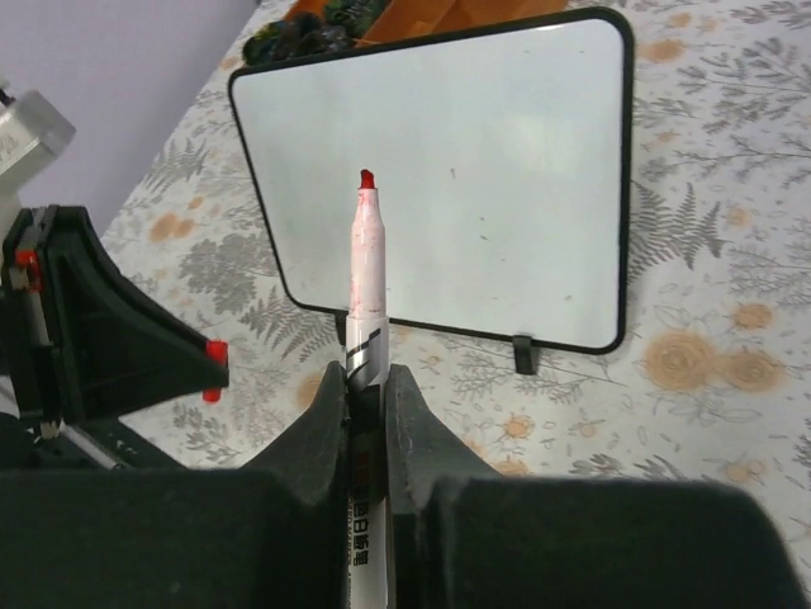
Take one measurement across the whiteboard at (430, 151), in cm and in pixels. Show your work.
Actual size ≈ 20.8 cm
Opposite edges: (430, 38), (430, 326)
Apparent size = 326 - 38 = 288 px
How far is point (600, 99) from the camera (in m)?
0.291
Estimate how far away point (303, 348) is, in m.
0.519
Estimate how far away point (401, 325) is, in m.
0.482
